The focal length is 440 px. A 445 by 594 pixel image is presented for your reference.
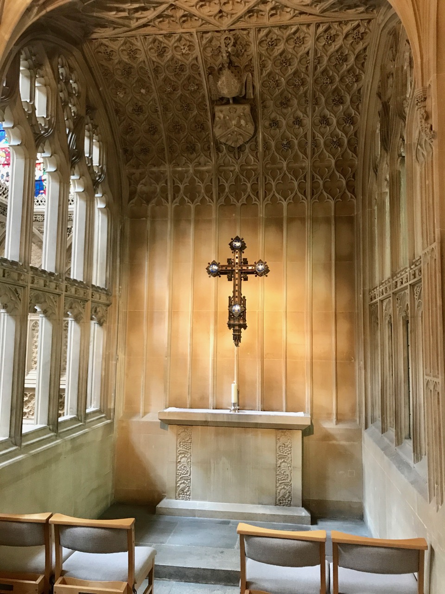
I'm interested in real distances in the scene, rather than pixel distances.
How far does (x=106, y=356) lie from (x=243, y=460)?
229cm

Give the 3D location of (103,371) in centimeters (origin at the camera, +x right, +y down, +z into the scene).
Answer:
(-162, 101, 592)

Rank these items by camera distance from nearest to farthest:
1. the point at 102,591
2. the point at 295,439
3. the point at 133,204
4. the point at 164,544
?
the point at 102,591 → the point at 164,544 → the point at 295,439 → the point at 133,204

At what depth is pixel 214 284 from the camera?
6195mm

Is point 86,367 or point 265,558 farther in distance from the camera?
point 86,367

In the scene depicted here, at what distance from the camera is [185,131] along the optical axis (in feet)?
20.1

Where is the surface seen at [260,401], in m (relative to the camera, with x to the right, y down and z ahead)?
(0.52, 1.41, 5.90)

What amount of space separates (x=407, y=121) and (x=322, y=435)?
386 centimetres

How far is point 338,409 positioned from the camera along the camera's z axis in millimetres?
5797

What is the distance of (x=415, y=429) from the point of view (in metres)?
3.53

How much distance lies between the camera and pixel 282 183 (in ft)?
20.6

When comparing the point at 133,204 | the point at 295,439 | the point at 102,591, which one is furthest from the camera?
the point at 133,204

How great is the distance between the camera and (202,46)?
16.9ft

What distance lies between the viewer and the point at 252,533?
2.60m

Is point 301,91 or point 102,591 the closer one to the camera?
point 102,591

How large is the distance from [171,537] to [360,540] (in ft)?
9.35

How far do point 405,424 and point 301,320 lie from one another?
2167 millimetres

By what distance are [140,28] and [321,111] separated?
246 centimetres

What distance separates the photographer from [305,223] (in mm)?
6152

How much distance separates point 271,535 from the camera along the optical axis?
2588mm

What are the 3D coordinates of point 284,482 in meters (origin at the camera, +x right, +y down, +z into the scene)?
(0.77, 2.29, 5.38)

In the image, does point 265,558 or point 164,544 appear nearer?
point 265,558

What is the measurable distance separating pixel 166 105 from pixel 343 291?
3494 mm
